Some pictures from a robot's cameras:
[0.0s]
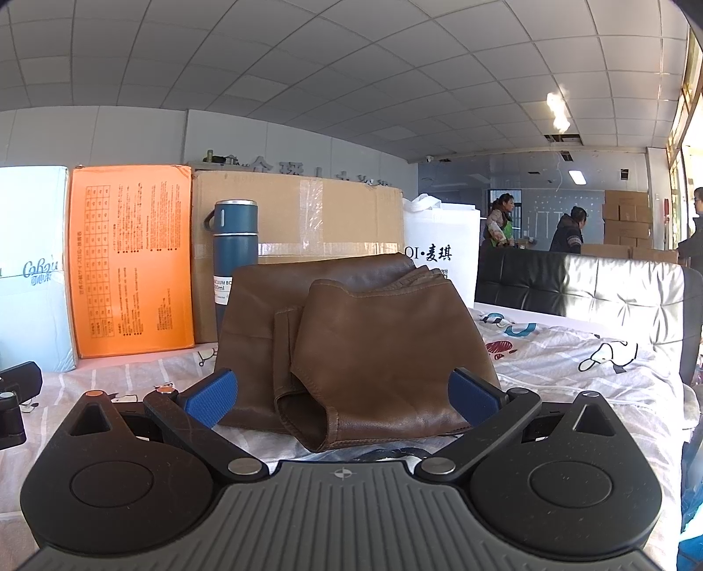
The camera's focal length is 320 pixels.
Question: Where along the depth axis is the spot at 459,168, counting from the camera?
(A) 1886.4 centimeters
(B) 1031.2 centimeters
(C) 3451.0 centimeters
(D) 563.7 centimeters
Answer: D

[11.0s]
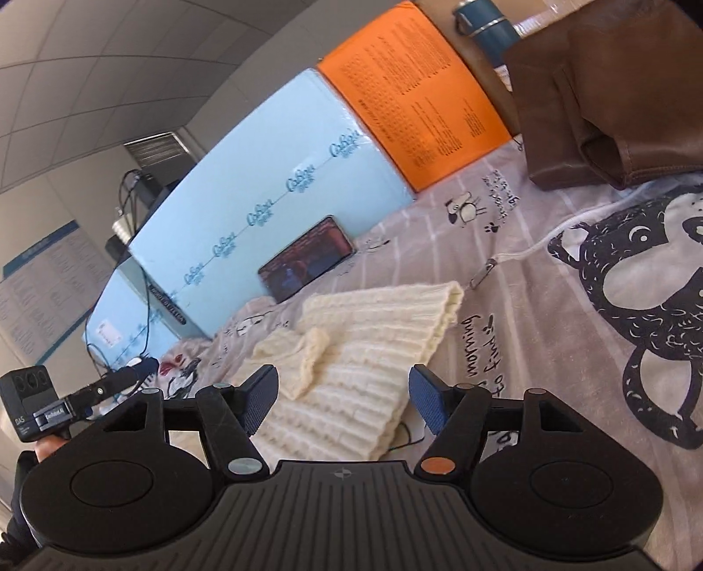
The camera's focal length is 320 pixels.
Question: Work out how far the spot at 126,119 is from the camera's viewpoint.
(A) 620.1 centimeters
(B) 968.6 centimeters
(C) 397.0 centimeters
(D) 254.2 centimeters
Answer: D

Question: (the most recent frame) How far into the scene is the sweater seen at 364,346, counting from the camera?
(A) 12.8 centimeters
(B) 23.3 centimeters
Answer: B

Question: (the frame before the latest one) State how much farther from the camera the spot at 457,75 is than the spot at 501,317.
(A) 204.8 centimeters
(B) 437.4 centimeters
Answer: A

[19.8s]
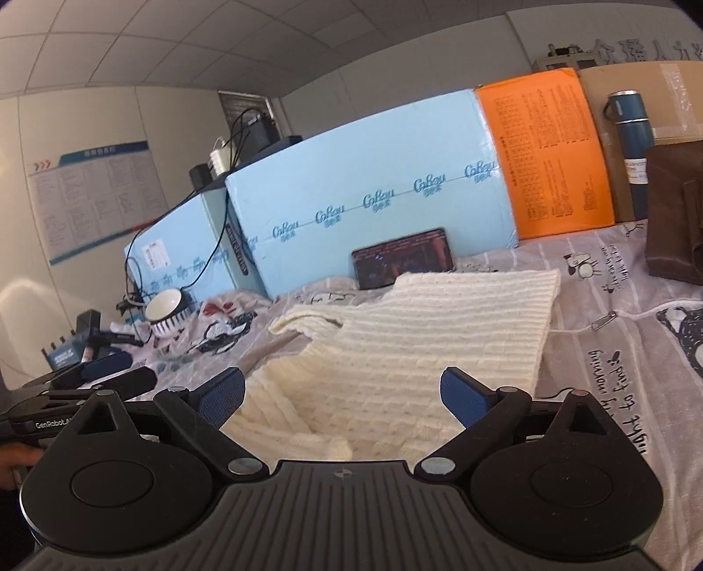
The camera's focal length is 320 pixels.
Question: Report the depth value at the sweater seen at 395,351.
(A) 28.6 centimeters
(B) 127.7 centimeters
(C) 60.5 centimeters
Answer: A

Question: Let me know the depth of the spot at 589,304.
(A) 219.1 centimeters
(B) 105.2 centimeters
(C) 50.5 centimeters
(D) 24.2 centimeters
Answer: D

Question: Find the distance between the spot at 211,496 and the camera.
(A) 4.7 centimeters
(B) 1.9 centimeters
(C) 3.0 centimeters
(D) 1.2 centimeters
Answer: A

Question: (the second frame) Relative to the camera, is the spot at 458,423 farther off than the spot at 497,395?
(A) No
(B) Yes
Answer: A

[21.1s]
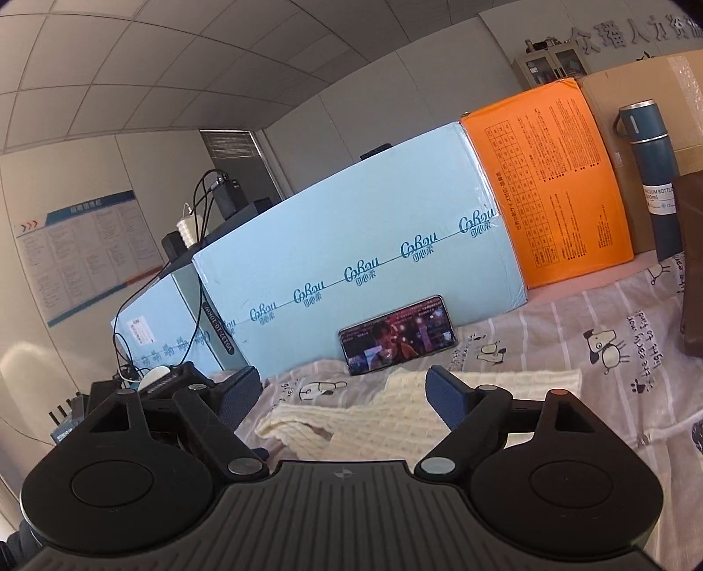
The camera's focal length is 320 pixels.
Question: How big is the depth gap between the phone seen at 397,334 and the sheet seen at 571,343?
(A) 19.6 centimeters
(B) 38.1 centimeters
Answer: A

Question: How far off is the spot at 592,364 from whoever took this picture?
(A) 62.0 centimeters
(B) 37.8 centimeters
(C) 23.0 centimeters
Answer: C

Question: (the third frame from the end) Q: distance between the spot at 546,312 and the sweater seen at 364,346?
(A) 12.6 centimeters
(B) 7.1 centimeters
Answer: A

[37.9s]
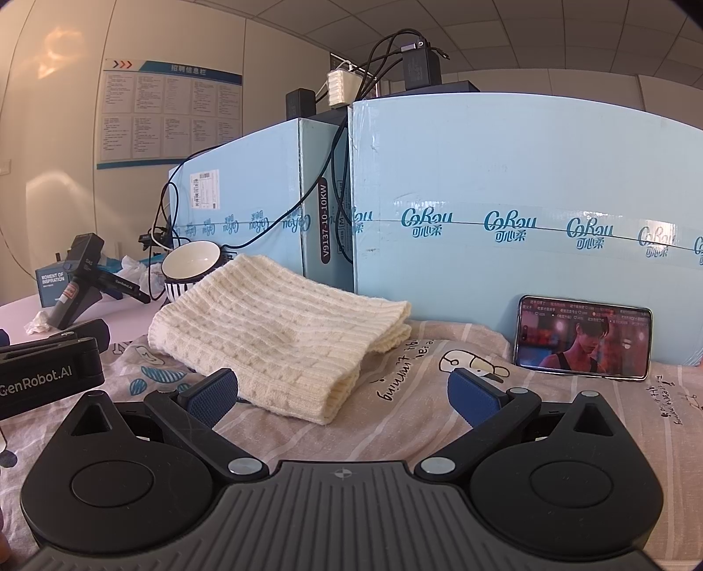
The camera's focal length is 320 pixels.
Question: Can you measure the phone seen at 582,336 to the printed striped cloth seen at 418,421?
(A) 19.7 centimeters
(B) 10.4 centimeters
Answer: A

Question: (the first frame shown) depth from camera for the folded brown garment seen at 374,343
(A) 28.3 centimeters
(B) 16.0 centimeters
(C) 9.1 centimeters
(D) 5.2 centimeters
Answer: A

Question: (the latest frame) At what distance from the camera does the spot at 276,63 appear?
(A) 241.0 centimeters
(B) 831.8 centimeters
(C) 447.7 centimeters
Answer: A

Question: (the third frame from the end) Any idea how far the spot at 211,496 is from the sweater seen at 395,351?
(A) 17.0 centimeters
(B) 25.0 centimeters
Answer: B

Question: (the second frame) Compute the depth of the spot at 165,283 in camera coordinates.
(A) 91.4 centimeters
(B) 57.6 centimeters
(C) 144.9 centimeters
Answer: B

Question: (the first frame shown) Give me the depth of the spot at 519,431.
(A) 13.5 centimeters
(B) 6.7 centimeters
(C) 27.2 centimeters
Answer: B

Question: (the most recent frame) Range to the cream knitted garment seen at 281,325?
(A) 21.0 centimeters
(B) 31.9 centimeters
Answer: B

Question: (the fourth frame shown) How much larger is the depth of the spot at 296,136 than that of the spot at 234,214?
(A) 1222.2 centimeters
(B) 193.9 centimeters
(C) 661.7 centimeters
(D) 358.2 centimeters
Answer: D

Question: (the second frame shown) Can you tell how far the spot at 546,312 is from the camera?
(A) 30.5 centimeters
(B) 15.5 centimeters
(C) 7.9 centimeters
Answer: B

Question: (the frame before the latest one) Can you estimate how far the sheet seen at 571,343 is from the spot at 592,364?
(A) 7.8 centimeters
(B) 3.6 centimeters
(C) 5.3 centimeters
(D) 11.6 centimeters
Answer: B

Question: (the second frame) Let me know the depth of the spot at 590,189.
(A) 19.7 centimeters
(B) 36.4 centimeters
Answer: A

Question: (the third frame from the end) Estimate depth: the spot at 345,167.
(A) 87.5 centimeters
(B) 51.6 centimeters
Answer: B

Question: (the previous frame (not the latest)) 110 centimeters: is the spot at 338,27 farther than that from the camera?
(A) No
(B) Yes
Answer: B

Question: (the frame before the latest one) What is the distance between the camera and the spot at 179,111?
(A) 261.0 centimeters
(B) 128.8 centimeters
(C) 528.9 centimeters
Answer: A

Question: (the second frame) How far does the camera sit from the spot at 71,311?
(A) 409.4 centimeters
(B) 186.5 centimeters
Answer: B

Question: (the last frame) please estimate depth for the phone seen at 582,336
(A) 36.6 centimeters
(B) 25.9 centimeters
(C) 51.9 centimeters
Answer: B

